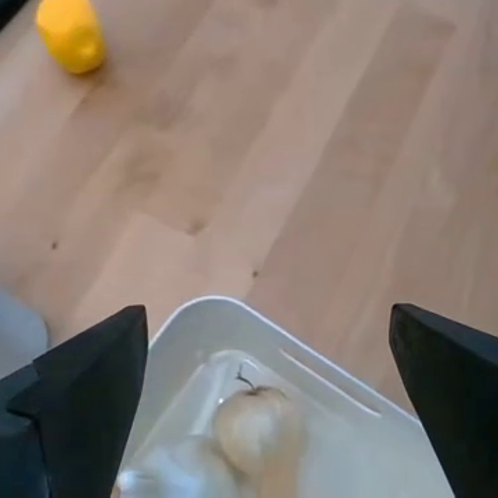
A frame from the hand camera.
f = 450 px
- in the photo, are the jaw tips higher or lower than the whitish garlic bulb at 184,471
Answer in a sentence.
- In the photo, the jaw tips appear higher than the whitish garlic bulb at 184,471.
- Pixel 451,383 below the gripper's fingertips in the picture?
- Yes.
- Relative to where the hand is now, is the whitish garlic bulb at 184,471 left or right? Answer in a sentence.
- For alignment with the whitish garlic bulb at 184,471, the direction of travel is left.
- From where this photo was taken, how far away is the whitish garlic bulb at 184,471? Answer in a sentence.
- The whitish garlic bulb at 184,471 appears at a camera distance of 24.0 centimetres.
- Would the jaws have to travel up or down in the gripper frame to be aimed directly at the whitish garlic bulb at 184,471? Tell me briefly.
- Shift down.
